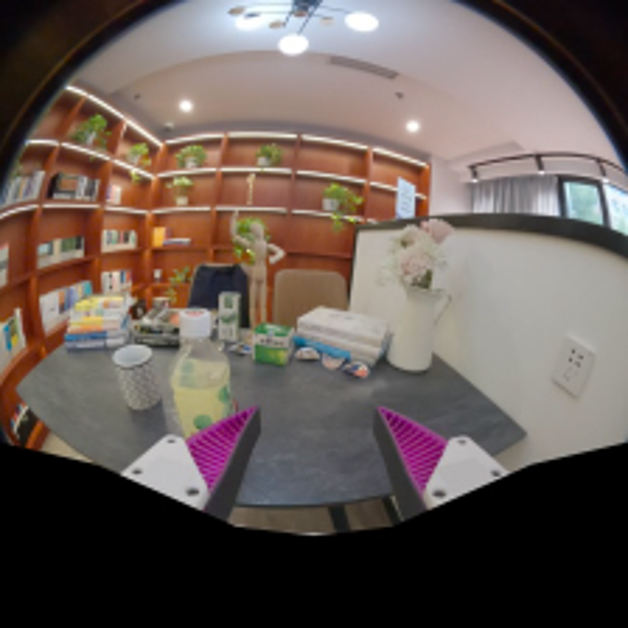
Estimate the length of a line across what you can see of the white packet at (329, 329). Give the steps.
Physical span ≈ 24.0 cm
Endpoints: (297, 322), (384, 343)
Apparent span = √((384 − 297)² + (343 − 322)²) = 89 px
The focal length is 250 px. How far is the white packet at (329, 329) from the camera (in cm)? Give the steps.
Depth = focal length × physical span / apparent span = 250 × 24.0 / 89 = 67.4 cm
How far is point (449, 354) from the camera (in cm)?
62.7
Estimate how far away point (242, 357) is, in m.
0.585
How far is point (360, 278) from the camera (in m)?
1.475
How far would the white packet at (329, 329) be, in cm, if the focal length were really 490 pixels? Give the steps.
Depth = focal length × physical span / apparent span = 490 × 24.0 / 89 = 132.1 cm
